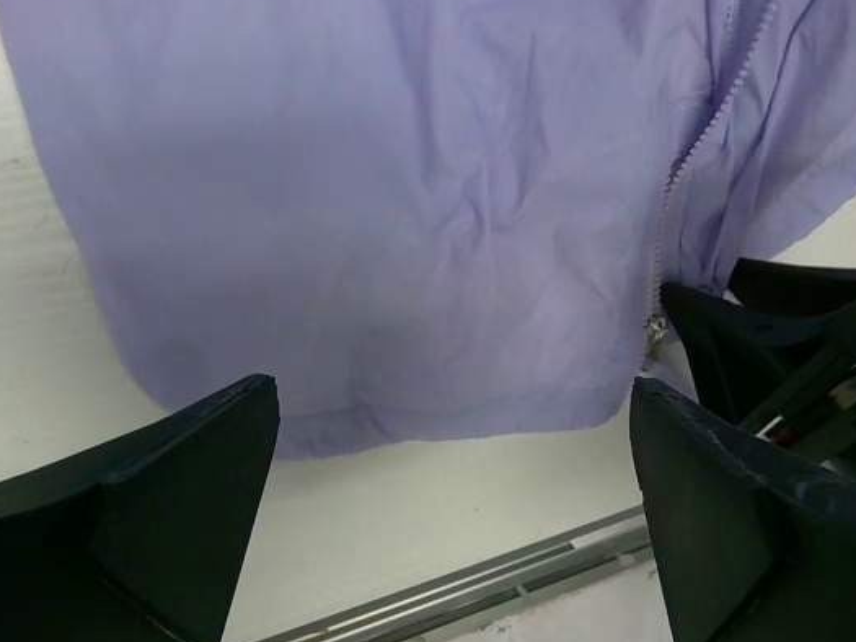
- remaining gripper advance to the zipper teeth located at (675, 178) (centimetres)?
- 13 cm.
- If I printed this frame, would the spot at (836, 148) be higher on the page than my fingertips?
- Yes.
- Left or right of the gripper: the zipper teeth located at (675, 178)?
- Right.
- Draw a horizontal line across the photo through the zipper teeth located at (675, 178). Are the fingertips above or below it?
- Below.
